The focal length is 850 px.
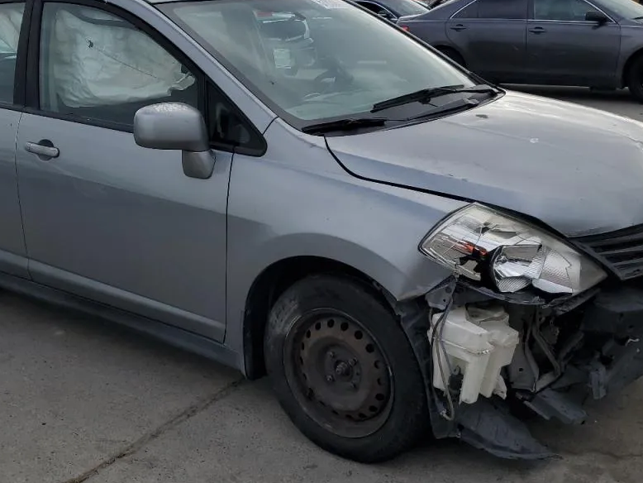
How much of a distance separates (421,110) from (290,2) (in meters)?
0.98

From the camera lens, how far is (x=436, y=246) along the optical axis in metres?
2.74

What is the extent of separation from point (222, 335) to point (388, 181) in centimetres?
97

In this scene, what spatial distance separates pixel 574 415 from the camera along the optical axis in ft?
9.55

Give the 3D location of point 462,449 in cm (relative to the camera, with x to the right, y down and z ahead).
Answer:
(52, 77, 326)

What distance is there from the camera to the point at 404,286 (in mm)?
2772

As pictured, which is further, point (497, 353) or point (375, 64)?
point (375, 64)

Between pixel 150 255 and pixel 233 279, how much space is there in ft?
1.48

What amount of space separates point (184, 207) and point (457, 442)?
54.2 inches

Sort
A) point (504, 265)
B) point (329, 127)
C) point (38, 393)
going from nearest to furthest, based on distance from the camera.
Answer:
1. point (504, 265)
2. point (329, 127)
3. point (38, 393)

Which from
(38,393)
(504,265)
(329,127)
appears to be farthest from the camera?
(38,393)

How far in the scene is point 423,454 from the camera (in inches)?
127

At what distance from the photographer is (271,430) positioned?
342cm

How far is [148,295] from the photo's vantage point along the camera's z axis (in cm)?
359

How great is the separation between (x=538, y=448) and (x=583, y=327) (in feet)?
1.44

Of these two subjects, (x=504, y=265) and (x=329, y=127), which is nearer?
(x=504, y=265)

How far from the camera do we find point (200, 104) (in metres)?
3.32

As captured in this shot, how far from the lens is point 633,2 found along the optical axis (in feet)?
39.6

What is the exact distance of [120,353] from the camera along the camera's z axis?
4148mm

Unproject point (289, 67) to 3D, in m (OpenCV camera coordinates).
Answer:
(-0.13, -0.73, 3.55)

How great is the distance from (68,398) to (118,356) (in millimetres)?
431

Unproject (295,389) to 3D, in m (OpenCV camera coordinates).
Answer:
(-0.10, 0.56, 3.24)
